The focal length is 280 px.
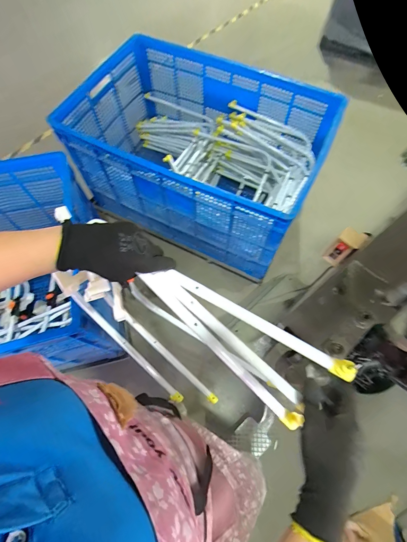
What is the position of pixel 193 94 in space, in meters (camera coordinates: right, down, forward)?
(-0.052, -0.906, 1.417)

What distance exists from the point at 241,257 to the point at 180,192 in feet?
1.43

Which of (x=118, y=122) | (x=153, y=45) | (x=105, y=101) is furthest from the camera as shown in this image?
(x=118, y=122)

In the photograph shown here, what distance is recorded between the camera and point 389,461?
4.405 feet

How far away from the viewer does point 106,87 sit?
4.165 feet

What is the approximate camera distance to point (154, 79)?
1.38 metres

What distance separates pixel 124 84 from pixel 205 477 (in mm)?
1570

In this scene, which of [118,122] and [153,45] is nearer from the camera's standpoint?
[153,45]

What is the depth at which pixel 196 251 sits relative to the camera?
1520 mm

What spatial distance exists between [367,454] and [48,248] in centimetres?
178.3

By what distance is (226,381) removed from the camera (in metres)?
1.31

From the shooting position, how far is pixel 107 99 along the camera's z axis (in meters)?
1.32

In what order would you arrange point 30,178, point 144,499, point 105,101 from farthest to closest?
point 105,101 > point 30,178 > point 144,499

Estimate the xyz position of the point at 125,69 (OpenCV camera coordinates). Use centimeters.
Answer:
(-36.1, -93.3, 127.8)

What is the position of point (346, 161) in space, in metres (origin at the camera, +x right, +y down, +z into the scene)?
(1.006, -0.770, 1.946)

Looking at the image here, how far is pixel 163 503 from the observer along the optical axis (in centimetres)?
19.4

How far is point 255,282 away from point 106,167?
887 millimetres

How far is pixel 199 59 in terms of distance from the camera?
1221 millimetres

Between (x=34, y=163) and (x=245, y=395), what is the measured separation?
1288 mm

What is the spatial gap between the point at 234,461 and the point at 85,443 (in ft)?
1.98

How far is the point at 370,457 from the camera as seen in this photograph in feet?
4.59

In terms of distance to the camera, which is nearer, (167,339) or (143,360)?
(143,360)

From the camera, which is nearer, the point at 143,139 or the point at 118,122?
the point at 118,122
